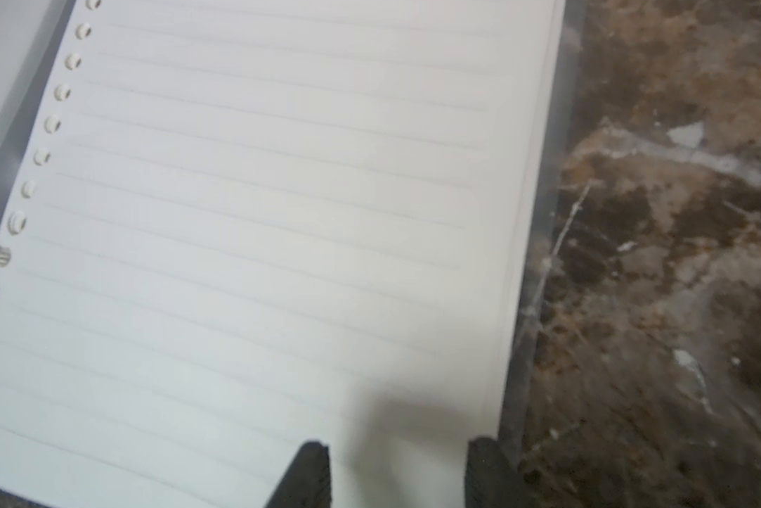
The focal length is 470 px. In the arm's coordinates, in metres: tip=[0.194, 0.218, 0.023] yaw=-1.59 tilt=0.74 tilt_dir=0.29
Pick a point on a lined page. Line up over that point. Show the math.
Lined page: at (265, 222)
Going straight down, the gripper lands at: (415, 448)
Gap right in the picture ≈ -0.039 m
Gap up in the picture ≈ 0.049 m
Picture right, in the arm's axes = (cos(yaw), sin(yaw)) = (cos(-1.59), sin(-1.59)) = (-0.019, -1.000)
Picture up, in the arm's axes = (-sin(yaw), cos(yaw)) = (1.000, -0.019)
Move = gap right · picture right + gap up · picture up = -0.039 · (-0.019, -1.000) + 0.049 · (1.000, -0.019) = (0.050, 0.038) m
New position = tip + move = (0.194, 0.218) + (0.050, 0.038) = (0.244, 0.256) m
Distance to move = √(0.050² + 0.038²) = 0.063 m
Lined up before moving (within 0.02 m)? 0.063 ≥ 0.02, so no
